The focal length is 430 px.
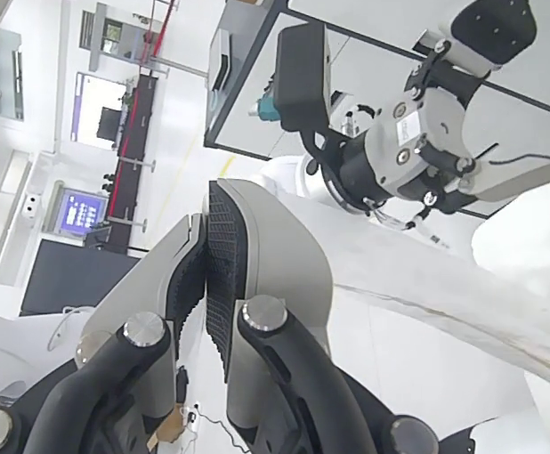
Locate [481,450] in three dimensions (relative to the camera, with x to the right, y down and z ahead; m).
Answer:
(0.375, 0.420, 0.897)

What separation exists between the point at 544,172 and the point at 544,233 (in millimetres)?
346

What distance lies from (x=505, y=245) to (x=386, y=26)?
0.400 m

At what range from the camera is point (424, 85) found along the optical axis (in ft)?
1.005

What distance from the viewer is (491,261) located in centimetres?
60.8

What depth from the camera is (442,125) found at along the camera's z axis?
0.993 feet

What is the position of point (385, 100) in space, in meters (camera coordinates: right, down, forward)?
(0.215, -0.236, 0.883)

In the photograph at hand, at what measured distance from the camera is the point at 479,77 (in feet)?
1.027

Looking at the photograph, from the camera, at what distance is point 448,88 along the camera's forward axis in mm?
311

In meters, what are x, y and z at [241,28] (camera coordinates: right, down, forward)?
(-0.065, -0.382, 0.846)

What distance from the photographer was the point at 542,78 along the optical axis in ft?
2.892

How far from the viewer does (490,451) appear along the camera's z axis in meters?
0.877

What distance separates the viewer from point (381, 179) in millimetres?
325

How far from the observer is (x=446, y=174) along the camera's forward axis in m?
0.295

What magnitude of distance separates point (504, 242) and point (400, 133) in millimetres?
355
